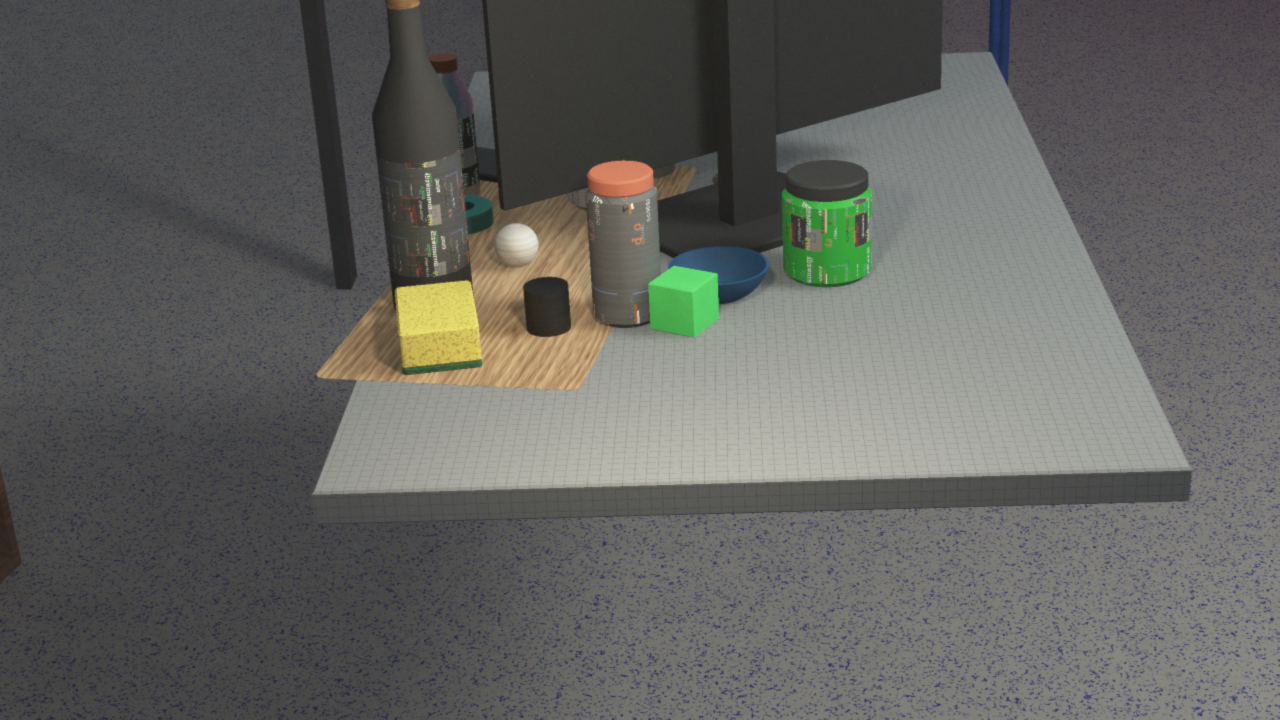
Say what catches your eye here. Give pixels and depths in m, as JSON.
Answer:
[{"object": "bowl", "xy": [729, 267], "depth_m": 1.797}, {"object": "ball", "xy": [516, 245], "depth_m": 1.833}]

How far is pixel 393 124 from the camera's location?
5.525 ft

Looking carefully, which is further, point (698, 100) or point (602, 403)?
point (698, 100)

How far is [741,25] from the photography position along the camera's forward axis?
71.80 inches

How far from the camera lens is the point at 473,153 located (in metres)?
2.026

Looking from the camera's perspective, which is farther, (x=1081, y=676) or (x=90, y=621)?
(x=90, y=621)

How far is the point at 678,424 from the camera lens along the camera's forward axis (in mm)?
1538

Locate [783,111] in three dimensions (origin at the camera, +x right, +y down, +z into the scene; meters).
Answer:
(0.145, -0.252, 1.924)

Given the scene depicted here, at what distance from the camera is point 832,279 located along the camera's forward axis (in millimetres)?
1767

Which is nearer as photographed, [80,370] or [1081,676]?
[1081,676]

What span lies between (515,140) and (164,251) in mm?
2462

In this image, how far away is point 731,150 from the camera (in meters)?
1.869

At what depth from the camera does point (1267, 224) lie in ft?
12.708

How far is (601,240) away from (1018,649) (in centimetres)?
113.8

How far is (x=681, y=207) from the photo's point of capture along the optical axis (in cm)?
195.8

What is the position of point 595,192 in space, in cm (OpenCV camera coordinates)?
(-3.9, -14.7, 166.7)

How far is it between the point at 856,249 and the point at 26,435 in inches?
78.21

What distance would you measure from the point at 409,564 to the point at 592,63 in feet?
4.073
